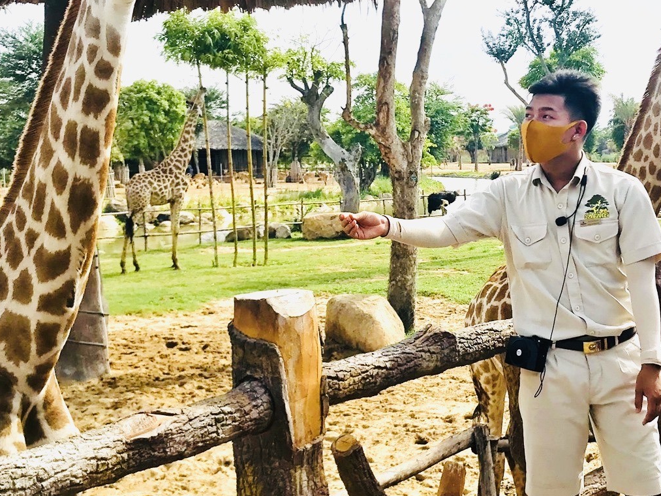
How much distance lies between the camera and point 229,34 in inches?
709

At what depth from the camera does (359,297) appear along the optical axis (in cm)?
931

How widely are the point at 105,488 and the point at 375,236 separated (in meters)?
4.19

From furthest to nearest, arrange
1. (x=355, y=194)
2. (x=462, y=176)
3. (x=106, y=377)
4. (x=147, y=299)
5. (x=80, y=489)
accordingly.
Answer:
(x=462, y=176) > (x=355, y=194) > (x=147, y=299) > (x=106, y=377) > (x=80, y=489)

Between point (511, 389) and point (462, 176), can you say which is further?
point (462, 176)

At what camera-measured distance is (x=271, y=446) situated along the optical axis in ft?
6.72

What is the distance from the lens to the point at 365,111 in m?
41.2

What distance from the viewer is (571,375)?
2.28m

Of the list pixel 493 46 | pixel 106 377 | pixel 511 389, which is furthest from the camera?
pixel 493 46

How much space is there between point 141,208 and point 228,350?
8.93 metres

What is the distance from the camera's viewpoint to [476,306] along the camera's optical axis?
4.98m

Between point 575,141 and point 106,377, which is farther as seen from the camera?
point 106,377

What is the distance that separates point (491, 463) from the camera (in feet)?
11.9

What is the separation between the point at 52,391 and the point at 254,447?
3.98 ft

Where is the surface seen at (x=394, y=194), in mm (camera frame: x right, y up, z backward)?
(847, 697, -10515)

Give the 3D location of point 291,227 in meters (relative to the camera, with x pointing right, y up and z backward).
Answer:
(-1.06, 0.58, -22.89)

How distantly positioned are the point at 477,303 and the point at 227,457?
2.26 metres

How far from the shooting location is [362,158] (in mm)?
36807

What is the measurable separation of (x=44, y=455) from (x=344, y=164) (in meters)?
24.1

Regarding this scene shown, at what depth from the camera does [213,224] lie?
16.9 m

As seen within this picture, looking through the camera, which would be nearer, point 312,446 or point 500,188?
point 312,446

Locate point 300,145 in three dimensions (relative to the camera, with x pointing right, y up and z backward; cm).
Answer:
(-173, 618, -4911)

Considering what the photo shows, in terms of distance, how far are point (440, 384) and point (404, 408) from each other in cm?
88
